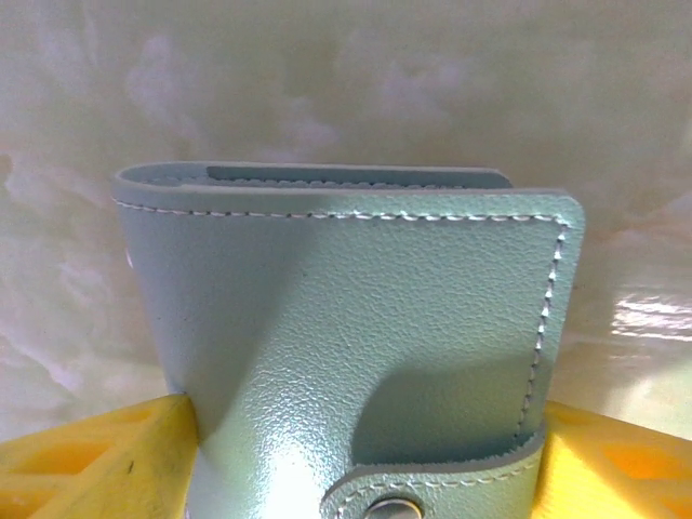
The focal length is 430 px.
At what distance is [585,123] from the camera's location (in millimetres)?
71

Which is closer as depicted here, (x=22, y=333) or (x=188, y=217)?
(x=188, y=217)

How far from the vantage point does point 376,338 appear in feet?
0.22

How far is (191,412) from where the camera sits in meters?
0.09

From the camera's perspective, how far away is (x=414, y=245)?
2.45 inches

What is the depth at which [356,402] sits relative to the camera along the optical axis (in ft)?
0.24

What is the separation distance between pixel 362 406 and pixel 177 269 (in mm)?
38

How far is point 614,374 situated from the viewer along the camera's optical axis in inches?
3.40

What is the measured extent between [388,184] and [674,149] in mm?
48

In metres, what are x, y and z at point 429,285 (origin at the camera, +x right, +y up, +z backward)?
(0.013, -0.004, -0.064)

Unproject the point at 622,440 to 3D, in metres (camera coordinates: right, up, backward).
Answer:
(0.047, -0.031, -0.071)

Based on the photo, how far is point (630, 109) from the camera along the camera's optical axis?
0.07 m

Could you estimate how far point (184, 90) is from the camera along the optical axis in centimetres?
8.1

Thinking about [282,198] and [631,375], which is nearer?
[282,198]

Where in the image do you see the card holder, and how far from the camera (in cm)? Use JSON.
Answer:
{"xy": [346, 314], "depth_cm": 6.7}

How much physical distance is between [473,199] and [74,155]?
0.08 metres

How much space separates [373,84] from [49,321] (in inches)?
3.92
